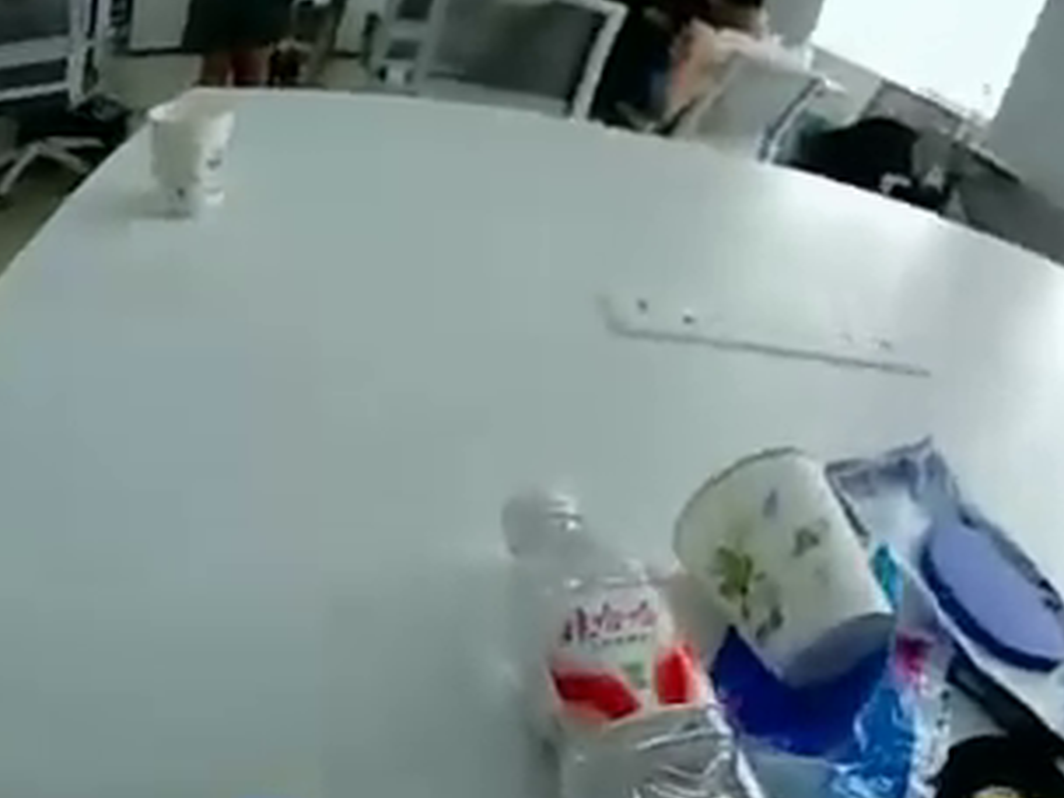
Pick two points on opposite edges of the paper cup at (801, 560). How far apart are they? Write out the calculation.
True size ≈ 6.0 cm
Edge pixels: (722, 606), (856, 529)
Size in the image = √((856 - 722)² + (606 - 529)²) = 155 px
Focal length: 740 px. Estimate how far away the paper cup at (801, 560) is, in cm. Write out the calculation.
Distance = focal length × true size / size in the image = 740 × 6.0 / 155 = 28.6 cm
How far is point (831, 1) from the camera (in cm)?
354.5
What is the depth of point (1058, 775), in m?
0.287
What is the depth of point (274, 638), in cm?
25.1
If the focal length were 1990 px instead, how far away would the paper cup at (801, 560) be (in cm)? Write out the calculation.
Distance = focal length × true size / size in the image = 1990 × 6.0 / 155 = 77.0 cm
